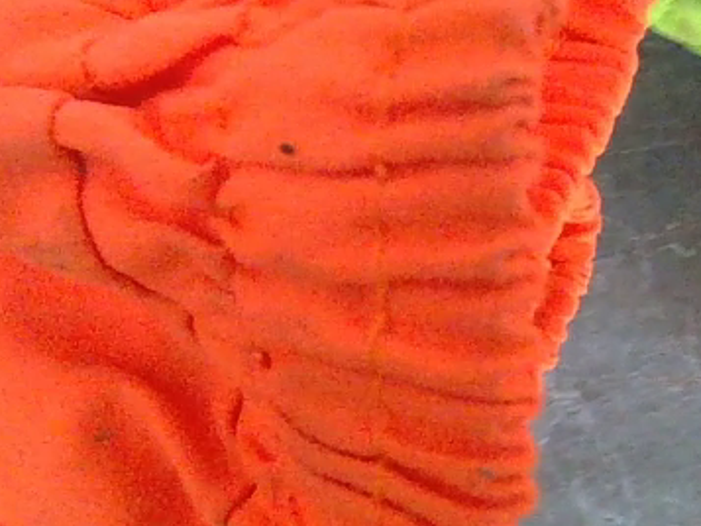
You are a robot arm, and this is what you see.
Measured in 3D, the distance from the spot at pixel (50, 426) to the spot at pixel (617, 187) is 25.0cm.
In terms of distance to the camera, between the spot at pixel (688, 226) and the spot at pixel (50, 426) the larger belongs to the spot at pixel (688, 226).
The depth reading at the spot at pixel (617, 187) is 29.6cm.
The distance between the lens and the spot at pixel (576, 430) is 29.1cm.
